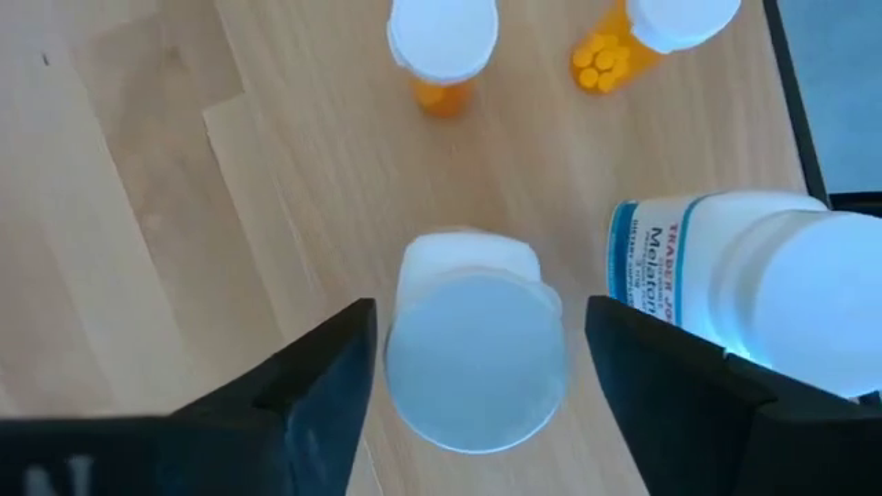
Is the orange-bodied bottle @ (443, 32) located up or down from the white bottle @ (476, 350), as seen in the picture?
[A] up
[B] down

A

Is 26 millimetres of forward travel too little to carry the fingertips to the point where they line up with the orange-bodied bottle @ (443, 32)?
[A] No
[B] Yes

A

